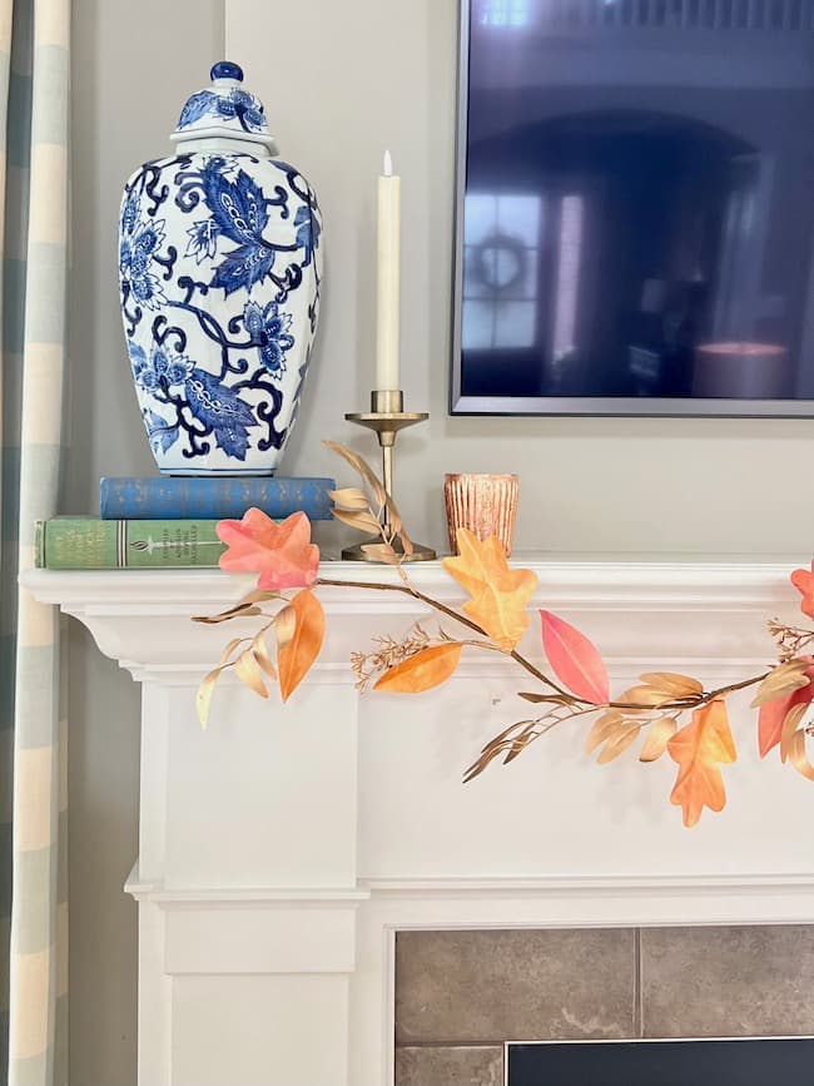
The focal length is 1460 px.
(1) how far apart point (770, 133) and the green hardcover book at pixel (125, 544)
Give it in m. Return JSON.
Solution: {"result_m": 0.8}
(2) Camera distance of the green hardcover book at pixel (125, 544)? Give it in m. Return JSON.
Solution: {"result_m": 1.3}
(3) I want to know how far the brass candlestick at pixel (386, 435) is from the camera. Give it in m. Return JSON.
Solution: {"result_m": 1.4}
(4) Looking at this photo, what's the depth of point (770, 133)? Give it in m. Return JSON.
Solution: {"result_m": 1.5}
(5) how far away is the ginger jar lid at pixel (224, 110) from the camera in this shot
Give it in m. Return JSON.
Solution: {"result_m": 1.4}
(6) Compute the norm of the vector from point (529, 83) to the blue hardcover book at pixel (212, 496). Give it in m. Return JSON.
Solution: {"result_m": 0.5}
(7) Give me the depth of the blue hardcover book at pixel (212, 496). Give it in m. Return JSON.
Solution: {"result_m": 1.3}
